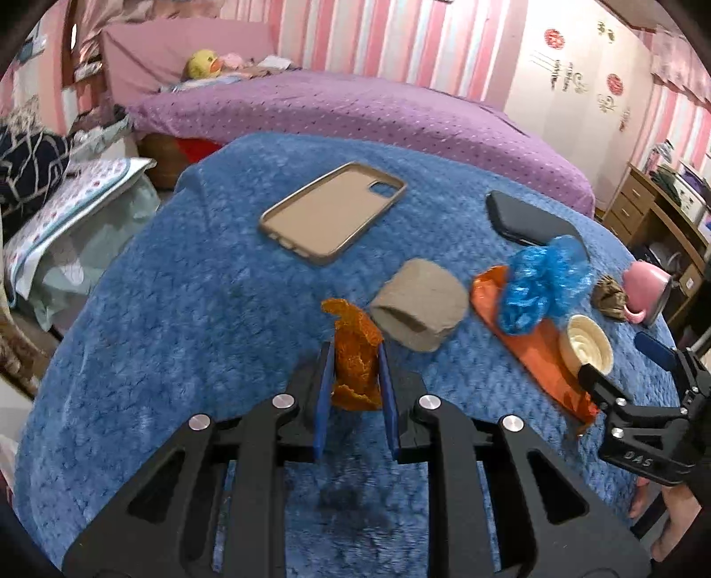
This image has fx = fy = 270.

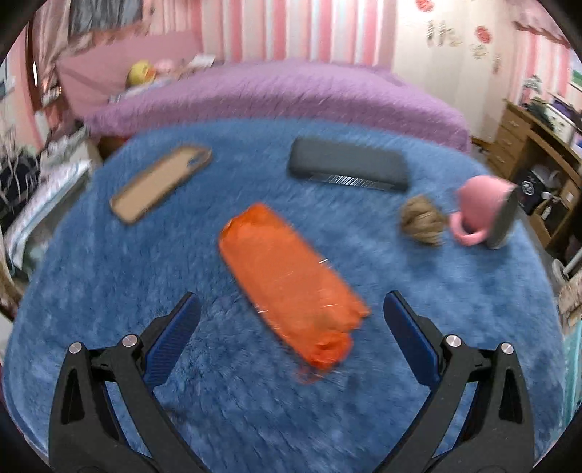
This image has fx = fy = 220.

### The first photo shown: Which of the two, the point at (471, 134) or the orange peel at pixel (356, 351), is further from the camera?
The point at (471, 134)

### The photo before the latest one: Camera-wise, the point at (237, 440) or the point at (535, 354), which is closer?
The point at (237, 440)

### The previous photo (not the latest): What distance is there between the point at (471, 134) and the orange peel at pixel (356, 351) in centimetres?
Approximately 92.6 cm

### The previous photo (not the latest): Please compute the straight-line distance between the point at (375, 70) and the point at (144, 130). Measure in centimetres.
Approximately 220.2 cm

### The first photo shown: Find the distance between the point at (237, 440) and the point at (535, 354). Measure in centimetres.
Approximately 19.4 cm

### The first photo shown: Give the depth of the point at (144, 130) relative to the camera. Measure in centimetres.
Approximately 79.0 cm

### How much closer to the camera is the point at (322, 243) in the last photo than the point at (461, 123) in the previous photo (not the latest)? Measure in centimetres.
59.9 cm

